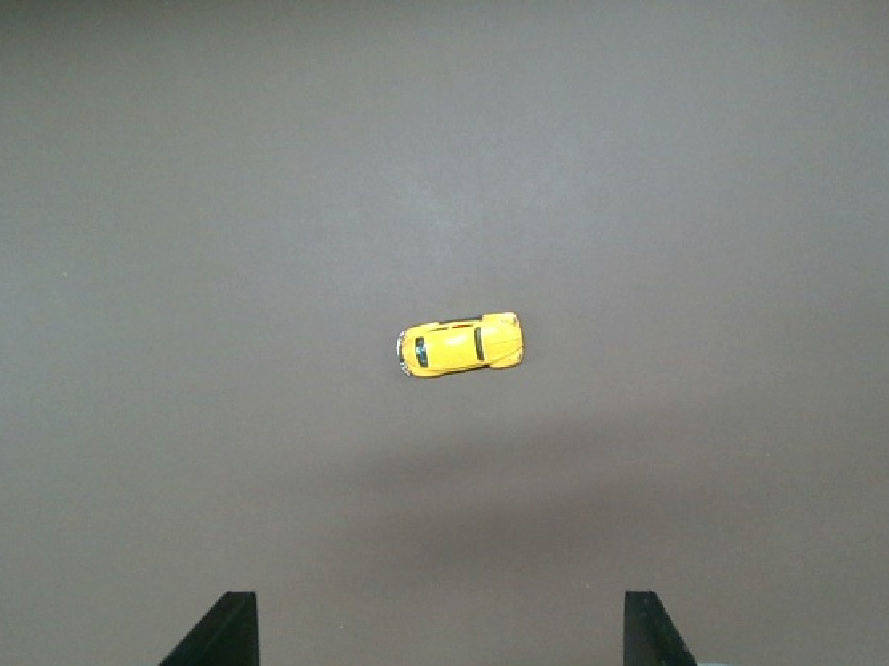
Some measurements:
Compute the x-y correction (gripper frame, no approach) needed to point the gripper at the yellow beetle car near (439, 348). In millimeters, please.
Go 27 millimeters to the left and 46 millimeters up.
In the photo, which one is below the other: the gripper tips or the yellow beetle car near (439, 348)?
In the photo, the gripper tips are below the yellow beetle car near (439, 348).
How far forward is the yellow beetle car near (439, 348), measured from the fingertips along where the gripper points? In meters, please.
Around 0.376 meters forward.
